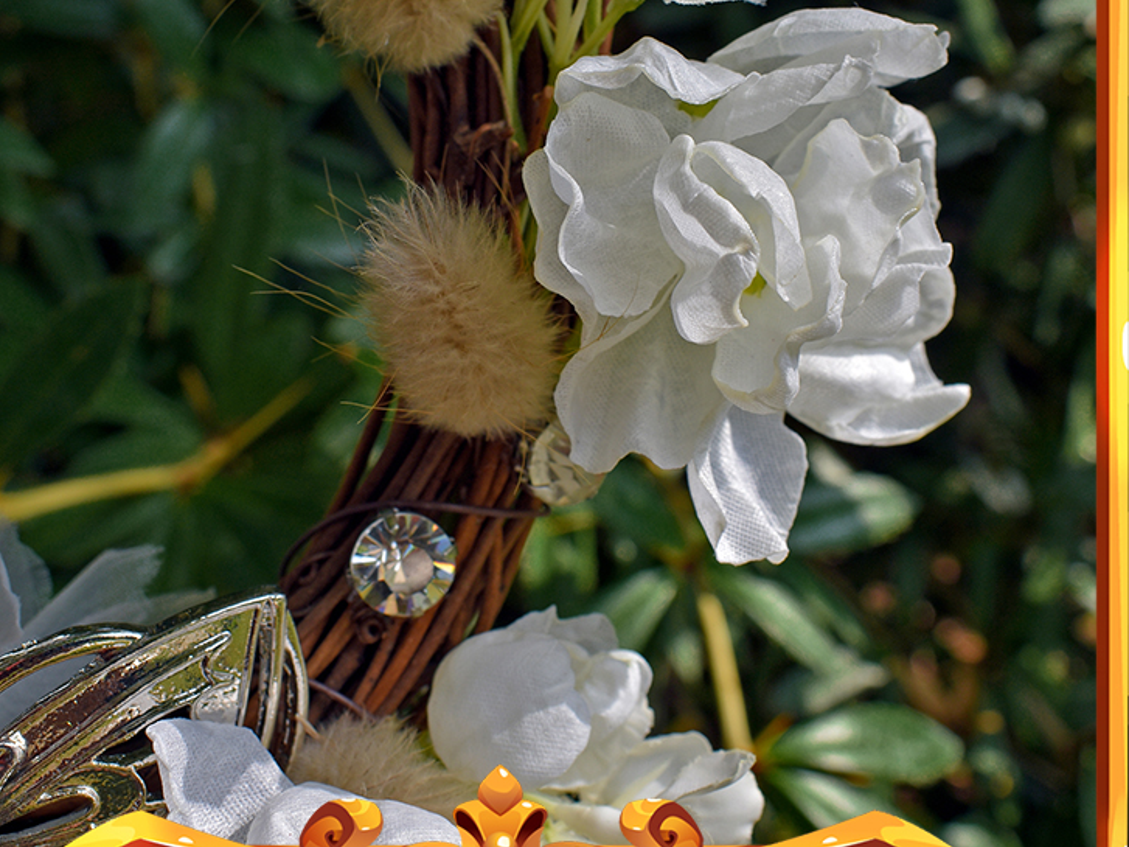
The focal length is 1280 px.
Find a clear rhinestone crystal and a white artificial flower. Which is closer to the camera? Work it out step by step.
Clear rhinestone crystal: at (402, 564), depth: about 16.7 cm
White artificial flower: at (749, 257), depth: about 14.6 cm
Comparison: 14.6 < 16.7
Closer: white artificial flower
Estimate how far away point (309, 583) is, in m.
0.18
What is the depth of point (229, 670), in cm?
16.2
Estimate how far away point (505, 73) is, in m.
0.17
